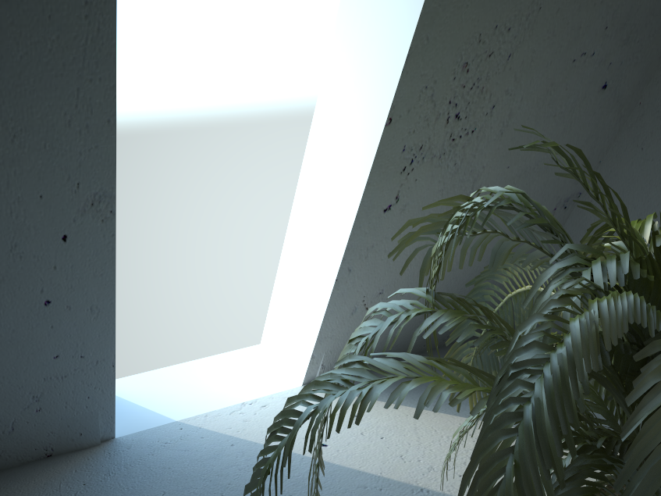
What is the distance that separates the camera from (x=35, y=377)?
1.80m

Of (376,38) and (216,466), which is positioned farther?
(216,466)

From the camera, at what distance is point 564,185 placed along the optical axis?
7.61ft

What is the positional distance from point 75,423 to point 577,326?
66.3 inches

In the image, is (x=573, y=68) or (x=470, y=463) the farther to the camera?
(x=573, y=68)

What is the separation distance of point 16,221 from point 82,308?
0.34 m

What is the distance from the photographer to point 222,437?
2.12 m

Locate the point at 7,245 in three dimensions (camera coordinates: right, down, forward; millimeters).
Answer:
(-692, -5, 1470)

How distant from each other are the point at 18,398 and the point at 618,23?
74.3 inches

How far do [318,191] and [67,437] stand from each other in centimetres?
105

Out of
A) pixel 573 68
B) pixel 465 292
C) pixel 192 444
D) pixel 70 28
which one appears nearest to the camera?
pixel 70 28

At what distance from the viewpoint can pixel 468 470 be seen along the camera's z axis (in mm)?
764

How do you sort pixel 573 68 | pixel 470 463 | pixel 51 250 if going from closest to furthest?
pixel 470 463
pixel 51 250
pixel 573 68

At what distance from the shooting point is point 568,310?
812mm

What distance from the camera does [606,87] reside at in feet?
6.70

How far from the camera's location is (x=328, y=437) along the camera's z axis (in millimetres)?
892

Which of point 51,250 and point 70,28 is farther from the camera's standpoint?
point 51,250

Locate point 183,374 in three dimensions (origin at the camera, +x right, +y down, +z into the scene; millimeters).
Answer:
(-548, 470, 2554)

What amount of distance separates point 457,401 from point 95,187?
929mm

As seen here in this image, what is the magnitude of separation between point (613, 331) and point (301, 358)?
5.71ft

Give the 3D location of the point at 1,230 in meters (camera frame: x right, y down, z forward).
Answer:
(-0.69, -0.04, 1.44)

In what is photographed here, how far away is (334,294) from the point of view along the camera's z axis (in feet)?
7.10

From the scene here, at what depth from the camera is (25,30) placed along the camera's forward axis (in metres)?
1.18
